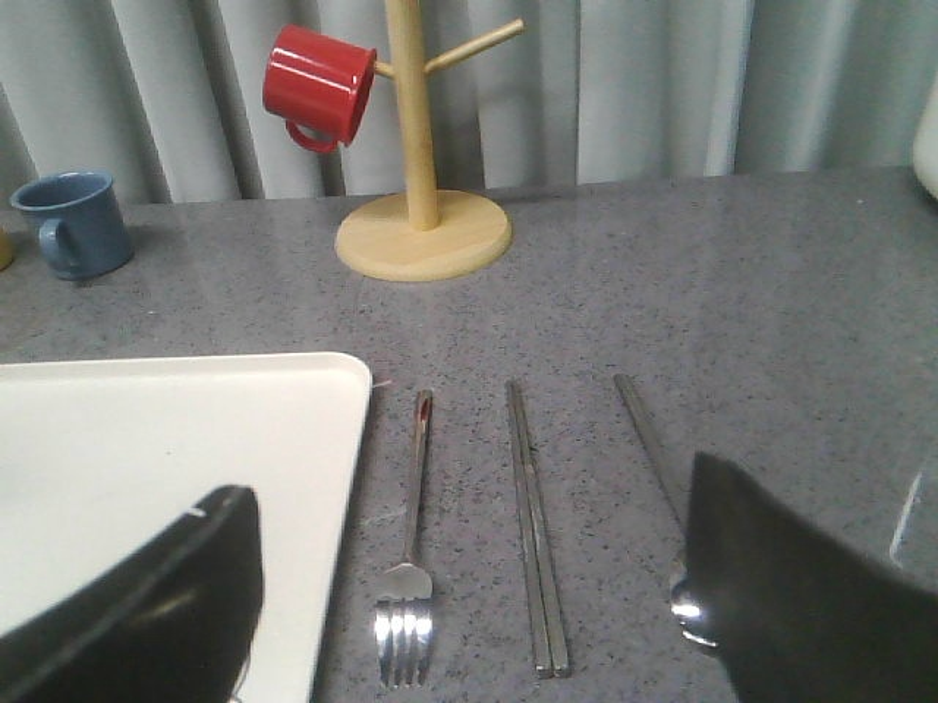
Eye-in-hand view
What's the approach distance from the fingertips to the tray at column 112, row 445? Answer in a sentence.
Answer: In the pointing direction, the distance still to close between the jaws and the tray is 27.0 cm.
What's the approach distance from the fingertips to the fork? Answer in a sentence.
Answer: In the pointing direction, the distance still to close between the jaws and the fork is 17.2 cm.
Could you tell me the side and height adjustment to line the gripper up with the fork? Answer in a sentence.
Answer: Centering the claw on the fork means moving it 3.1 cm to the left and 15.4 cm down.
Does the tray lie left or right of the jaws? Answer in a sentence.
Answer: From the hand's current position, the tray is to the left.
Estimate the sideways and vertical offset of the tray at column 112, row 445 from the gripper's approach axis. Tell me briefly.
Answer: It's 20.8 cm to the left and 13.6 cm down.
